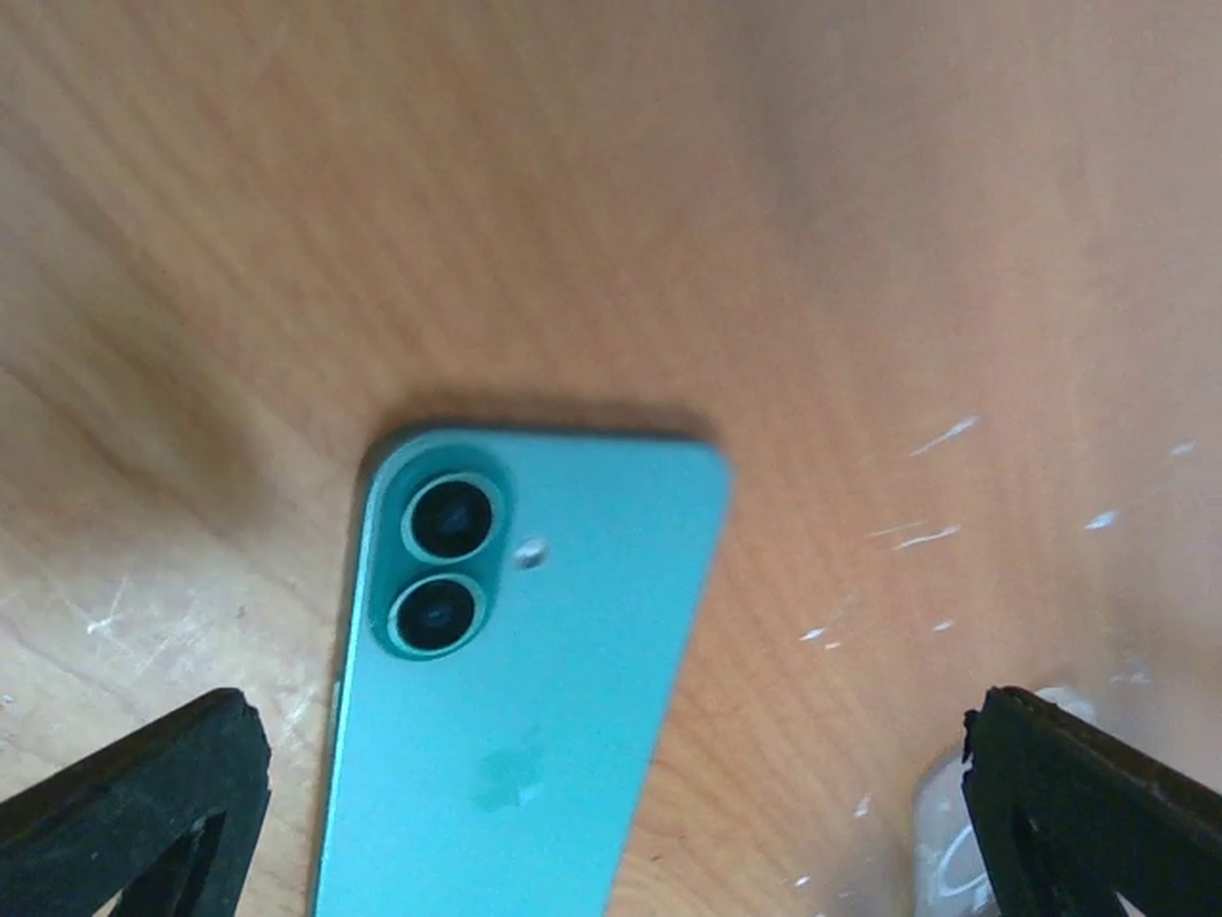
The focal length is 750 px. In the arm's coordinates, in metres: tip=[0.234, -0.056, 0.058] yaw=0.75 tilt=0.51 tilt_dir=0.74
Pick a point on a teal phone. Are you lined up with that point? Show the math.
Teal phone: pixel (527, 574)
Spot straight below the gripper: (486, 562)
Error right in the picture ≈ 0.009 m
Error up in the picture ≈ -0.007 m
Picture right, in the arm's axes = (cos(yaw), sin(yaw)) = (cos(0.75), sin(0.75)) = (0.732, 0.682)
Picture up, in the arm's axes = (-sin(yaw), cos(yaw)) = (-0.682, 0.732)
Move = error right * picture right + error up * picture up = 0.009 * (0.732, 0.682) + (-0.007) * (-0.682, 0.732) = (0.011, 0.001) m
Target = tip + move = (0.234, -0.056) + (0.011, 0.001) = (0.245, -0.055) m
Distance to move = sqrt(0.011^2 + 0.001^2) = 0.011 m
Lined up (within 0.02 m)? 0.011 < 0.02, so yes
